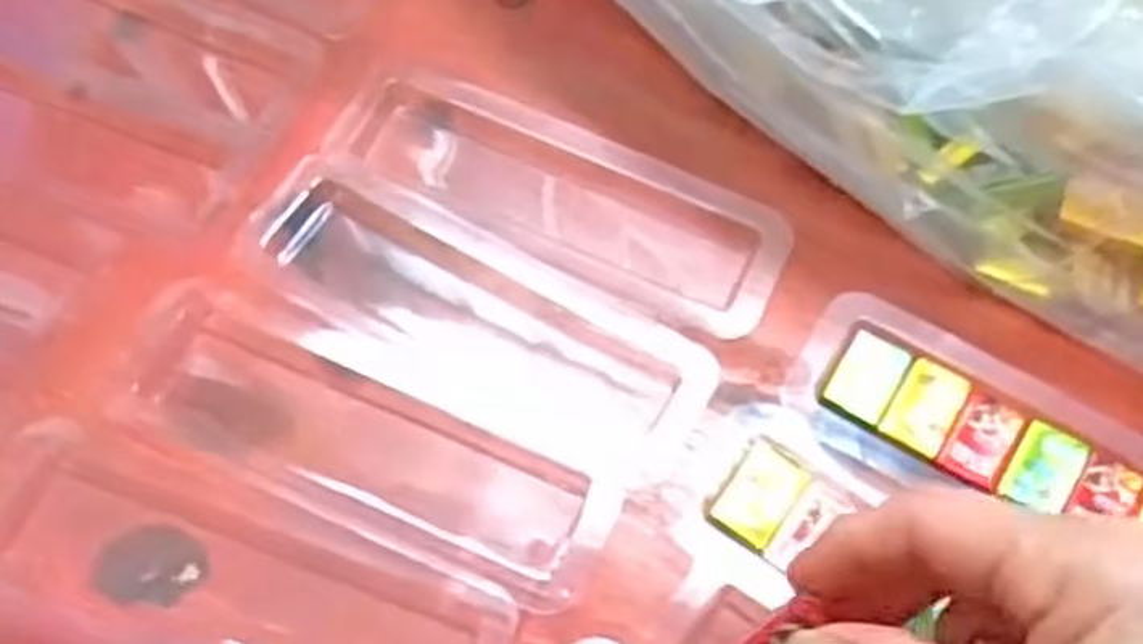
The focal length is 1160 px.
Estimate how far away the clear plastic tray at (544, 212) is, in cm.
34.7
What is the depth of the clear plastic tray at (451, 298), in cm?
32.7
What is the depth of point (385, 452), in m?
0.303
